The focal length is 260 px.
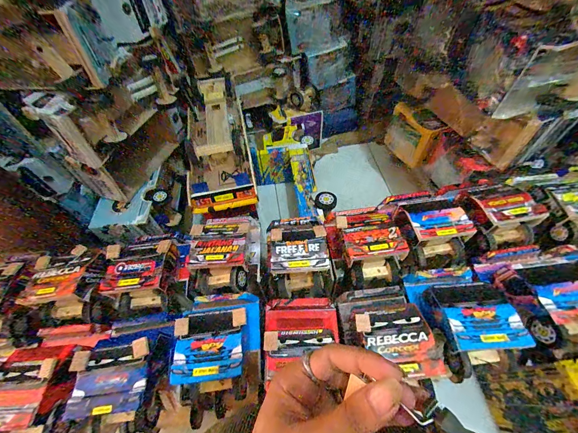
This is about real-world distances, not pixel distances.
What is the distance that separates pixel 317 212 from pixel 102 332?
522 mm

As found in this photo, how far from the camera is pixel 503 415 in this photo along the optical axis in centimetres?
54.7

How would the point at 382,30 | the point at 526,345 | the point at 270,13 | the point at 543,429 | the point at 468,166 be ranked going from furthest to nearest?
the point at 382,30 > the point at 270,13 > the point at 468,166 > the point at 543,429 > the point at 526,345

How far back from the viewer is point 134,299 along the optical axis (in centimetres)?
47.0

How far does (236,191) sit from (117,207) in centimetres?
30.2

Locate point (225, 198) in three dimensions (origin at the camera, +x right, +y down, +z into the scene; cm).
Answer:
(-14.9, -4.1, 61.4)

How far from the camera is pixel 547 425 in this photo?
45.4 cm

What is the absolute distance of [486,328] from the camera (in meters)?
0.37

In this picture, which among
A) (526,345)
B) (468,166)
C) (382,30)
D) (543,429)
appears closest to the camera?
(526,345)

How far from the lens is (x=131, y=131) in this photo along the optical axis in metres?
0.59

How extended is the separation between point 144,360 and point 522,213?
26.03 inches

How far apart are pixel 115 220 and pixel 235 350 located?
1.618ft

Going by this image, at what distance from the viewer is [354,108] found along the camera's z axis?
3.272 feet

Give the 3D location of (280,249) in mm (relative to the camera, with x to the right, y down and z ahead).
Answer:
(-16, 59, 463)

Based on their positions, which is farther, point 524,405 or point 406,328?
point 524,405

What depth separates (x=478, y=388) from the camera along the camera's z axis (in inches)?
23.42

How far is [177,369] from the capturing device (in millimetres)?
363

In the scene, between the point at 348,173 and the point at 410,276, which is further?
the point at 348,173

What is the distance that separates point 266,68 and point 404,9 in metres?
0.45

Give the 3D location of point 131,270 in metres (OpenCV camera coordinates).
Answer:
(-0.272, 0.093, 0.451)

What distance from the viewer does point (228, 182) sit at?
69.8 cm

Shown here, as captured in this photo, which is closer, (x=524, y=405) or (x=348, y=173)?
(x=524, y=405)

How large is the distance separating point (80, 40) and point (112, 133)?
16.8 centimetres
